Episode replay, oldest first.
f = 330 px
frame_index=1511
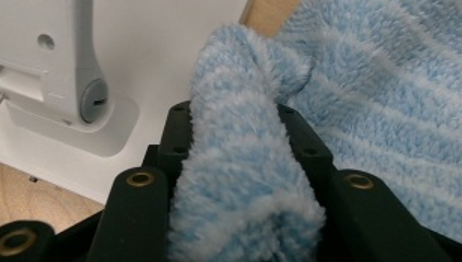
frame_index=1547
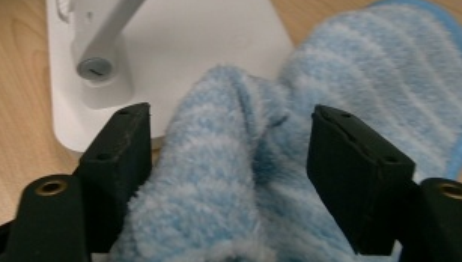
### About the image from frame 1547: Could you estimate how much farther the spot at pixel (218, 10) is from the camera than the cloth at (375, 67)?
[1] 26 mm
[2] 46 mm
[2]

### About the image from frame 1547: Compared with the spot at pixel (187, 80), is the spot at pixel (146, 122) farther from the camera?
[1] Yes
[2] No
[2]

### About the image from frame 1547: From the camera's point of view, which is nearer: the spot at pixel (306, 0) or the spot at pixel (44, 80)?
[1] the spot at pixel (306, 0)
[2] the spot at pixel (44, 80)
[2]

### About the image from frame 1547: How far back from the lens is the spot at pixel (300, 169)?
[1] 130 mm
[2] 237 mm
[1]

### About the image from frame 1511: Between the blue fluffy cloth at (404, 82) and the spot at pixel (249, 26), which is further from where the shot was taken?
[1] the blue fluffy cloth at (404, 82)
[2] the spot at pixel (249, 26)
[2]

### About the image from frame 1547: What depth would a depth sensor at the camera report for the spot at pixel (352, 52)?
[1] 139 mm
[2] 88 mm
[1]

